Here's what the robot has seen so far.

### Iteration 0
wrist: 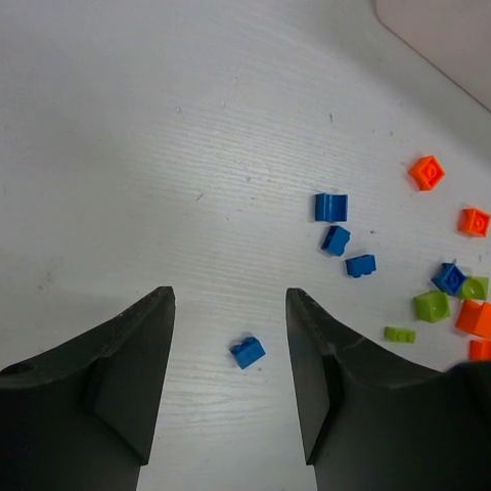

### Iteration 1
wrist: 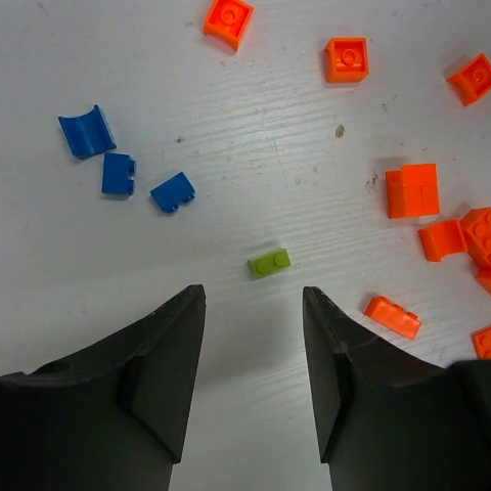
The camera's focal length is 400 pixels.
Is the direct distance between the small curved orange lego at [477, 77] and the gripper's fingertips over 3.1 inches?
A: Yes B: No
A

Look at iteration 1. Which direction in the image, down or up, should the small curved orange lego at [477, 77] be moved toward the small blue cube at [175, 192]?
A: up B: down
B

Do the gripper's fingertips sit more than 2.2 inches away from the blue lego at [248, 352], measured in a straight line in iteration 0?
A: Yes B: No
A

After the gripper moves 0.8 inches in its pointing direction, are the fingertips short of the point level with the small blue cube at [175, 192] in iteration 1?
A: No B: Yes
B

